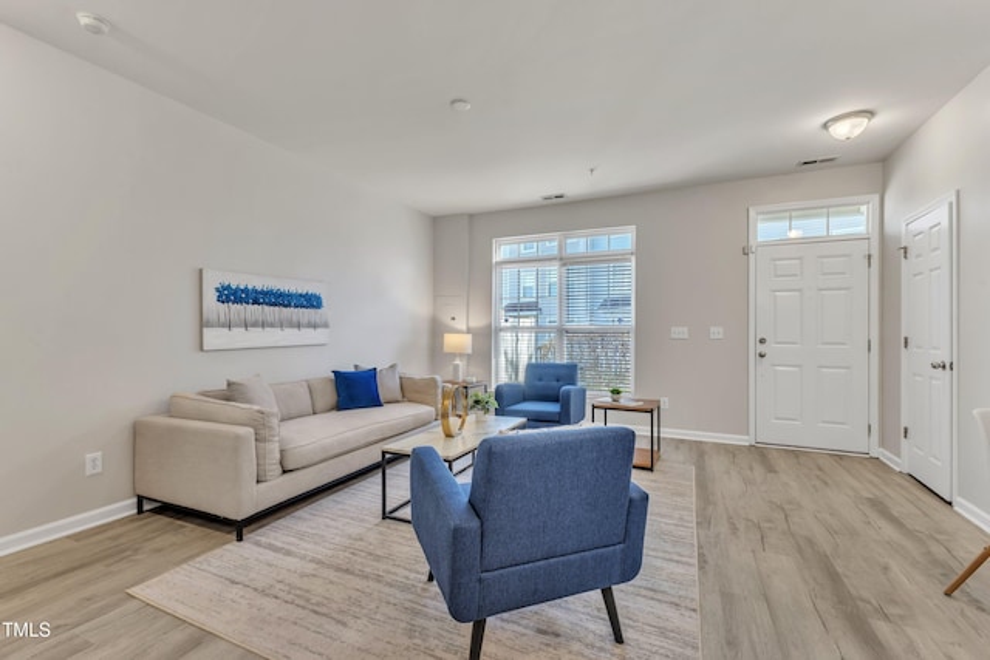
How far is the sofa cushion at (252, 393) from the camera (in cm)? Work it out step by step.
Edges: (226, 385), (276, 399)
Real size ≈ 34.7 cm
Apparent size = √((276 - 226)² + (399 - 385)²) = 52 px
Focal length ≈ 440 px
Depth = focal length × real size / apparent size = 440 × 34.7 / 52 = 293.6 cm
